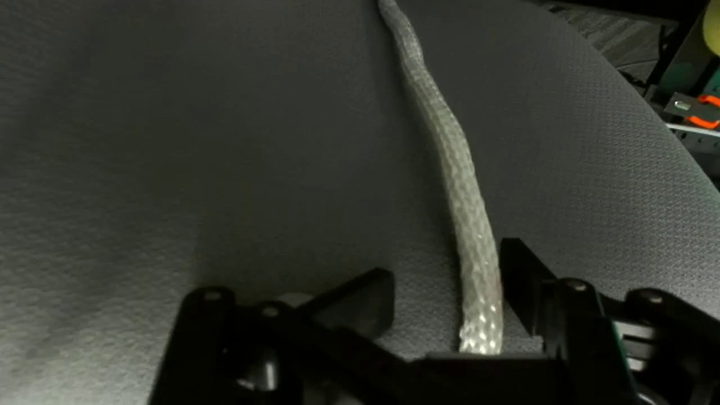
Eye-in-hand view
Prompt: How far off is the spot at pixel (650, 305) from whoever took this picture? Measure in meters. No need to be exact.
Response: 0.11 m.

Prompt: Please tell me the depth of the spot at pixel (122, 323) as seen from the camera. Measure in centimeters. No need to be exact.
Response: 13 cm.

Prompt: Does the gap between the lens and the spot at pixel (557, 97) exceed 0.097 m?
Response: Yes.

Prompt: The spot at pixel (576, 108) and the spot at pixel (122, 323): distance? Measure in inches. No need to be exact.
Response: 8 in.

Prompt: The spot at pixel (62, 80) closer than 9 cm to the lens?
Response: No.

